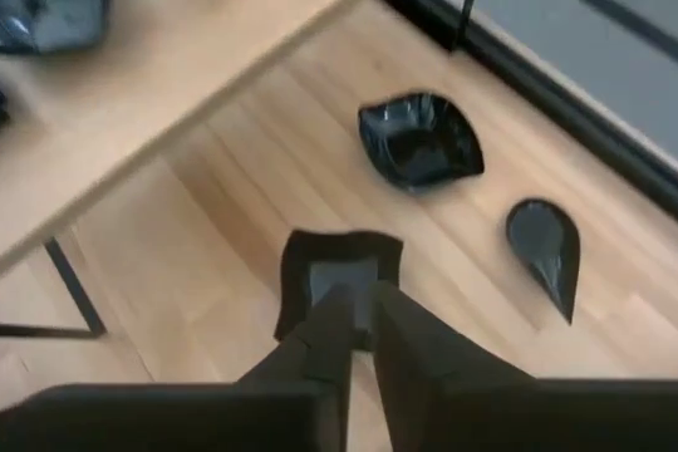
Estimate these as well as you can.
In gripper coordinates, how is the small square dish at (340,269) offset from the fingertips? 0.2 centimeters right; 8.5 centimeters down; 19.0 centimeters forward
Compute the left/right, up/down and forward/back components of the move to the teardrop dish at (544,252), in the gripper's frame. 15.0 centimeters right; 6.5 centimeters down; 17.6 centimeters forward
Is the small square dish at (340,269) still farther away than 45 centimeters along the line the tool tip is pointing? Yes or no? No
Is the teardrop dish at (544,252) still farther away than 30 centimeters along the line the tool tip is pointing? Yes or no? No
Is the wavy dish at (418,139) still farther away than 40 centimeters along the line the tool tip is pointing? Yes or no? No
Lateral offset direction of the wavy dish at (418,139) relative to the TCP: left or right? Right
